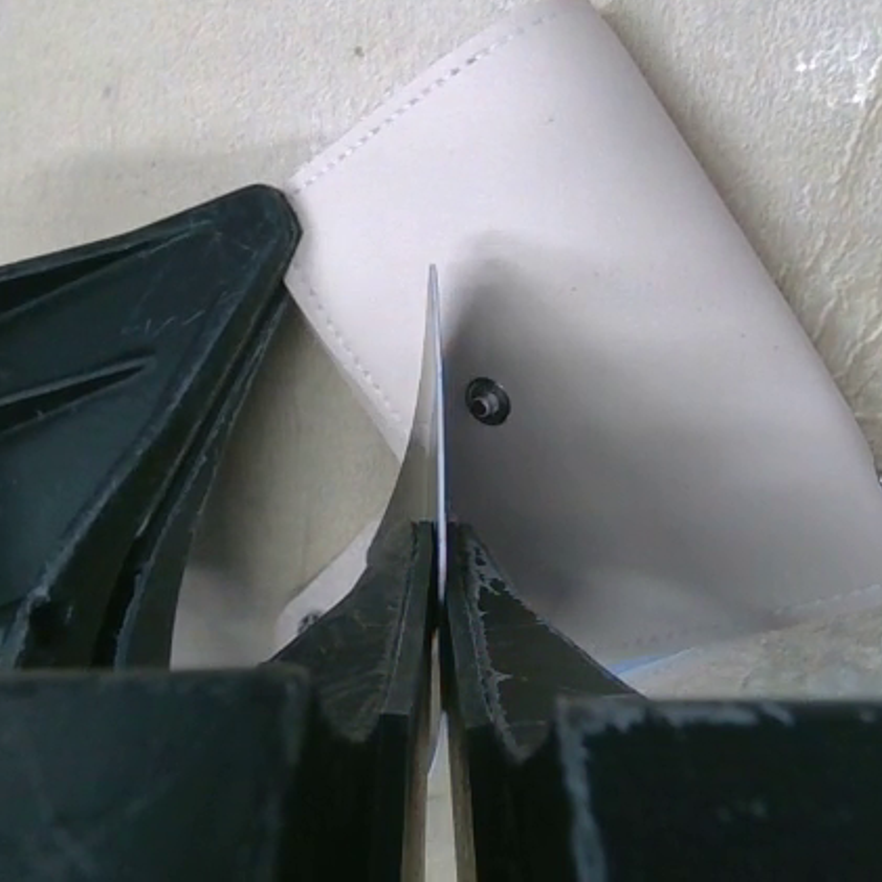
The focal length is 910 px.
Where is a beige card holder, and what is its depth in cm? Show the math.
Position in the image: (637, 359)
Endpoints: (404, 88), (749, 631)
Size in the image = sqrt((749 - 404)^2 + (631 - 88)^2) = 643 px
Actual size: about 10.5 cm
Depth = focal length * actual size / size in the image = 910 * 10.5 / 643 = 14.9 cm
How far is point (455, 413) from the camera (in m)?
0.157
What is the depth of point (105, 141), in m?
0.208
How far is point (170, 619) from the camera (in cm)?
18.1
